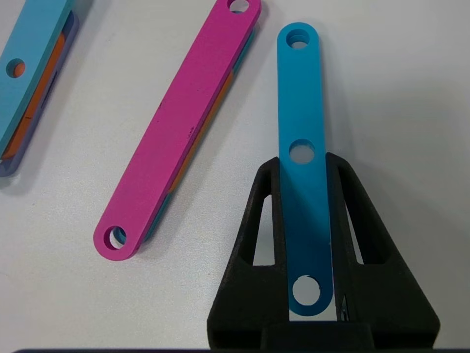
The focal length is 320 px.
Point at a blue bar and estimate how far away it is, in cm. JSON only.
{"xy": [297, 93], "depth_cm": 12.8}
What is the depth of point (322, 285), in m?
0.114
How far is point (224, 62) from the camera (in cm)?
13.4
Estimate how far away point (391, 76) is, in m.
0.139
